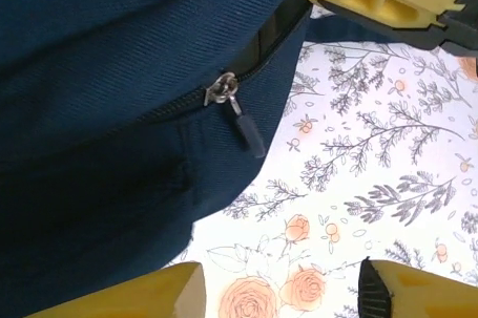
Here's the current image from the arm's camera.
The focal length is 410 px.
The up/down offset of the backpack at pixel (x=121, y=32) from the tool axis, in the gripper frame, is 2.0in up.
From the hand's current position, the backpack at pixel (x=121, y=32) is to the left.
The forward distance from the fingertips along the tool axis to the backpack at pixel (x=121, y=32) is 1.2in.
